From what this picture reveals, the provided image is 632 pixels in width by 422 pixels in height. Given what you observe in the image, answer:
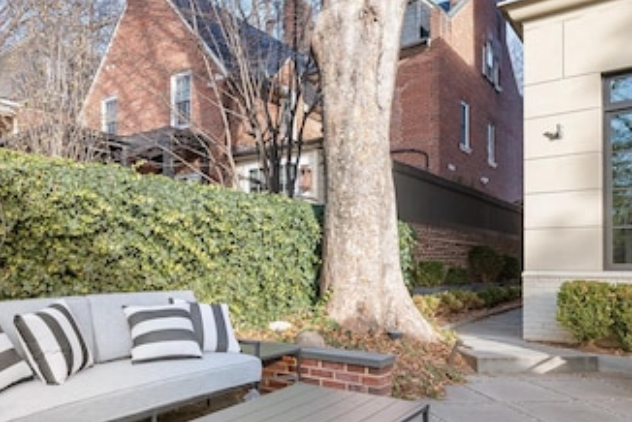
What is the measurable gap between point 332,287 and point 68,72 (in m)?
5.62

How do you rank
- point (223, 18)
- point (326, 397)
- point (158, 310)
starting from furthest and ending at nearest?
point (223, 18) > point (158, 310) > point (326, 397)

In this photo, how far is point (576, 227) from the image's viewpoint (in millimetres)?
7082

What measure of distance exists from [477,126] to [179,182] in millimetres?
13421

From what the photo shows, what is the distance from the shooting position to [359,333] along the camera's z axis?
579 centimetres

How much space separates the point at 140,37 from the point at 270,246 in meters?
9.41

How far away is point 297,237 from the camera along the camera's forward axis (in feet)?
23.1

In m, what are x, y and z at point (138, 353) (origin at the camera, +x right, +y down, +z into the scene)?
(-1.21, 0.97, 3.35)

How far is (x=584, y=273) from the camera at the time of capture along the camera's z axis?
6.96 meters

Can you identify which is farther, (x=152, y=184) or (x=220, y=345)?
(x=152, y=184)

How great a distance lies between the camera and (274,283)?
6540 millimetres

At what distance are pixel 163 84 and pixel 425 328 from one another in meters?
10.3

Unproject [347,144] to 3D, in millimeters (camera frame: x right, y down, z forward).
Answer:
(301, -734, 6332)

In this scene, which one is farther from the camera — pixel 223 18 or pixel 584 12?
pixel 223 18

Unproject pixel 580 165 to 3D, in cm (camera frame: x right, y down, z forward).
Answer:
(305, -48, 714)

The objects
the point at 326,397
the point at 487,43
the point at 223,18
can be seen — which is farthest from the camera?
the point at 487,43

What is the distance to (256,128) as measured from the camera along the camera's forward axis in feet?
33.5

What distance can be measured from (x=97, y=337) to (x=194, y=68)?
10568 millimetres

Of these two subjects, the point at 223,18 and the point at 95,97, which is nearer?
the point at 223,18

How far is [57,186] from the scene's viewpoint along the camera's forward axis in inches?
156

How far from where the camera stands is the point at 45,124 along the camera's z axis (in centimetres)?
802

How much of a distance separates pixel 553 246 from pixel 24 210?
20.2 feet

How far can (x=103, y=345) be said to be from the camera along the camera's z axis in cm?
338
